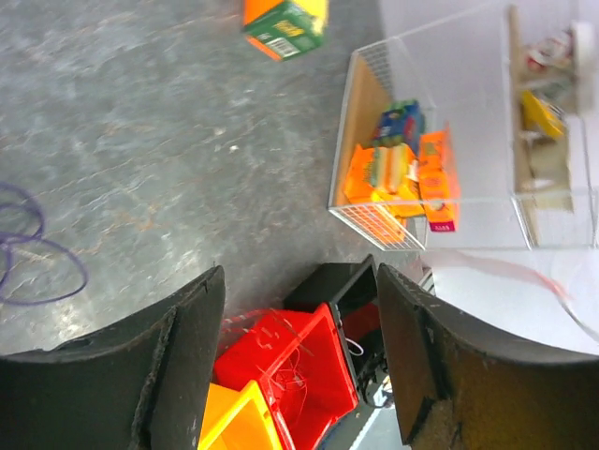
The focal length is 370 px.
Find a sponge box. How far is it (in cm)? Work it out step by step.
Pixel: (285, 28)
Opposite edges: (243, 30), (324, 30)
Span in pixels = 324 - 243 = 81 px
Real span ≈ 9.5 cm
Depth = focal length · real span / span in pixels = 370 · 9.5 / 81 = 43.4 cm
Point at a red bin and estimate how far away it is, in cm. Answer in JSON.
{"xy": [282, 358], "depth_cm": 33.5}
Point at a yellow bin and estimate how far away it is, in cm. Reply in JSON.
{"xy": [241, 424], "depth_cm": 33.2}
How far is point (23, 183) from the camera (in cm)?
24.9
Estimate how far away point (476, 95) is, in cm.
72.6
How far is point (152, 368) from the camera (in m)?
0.076
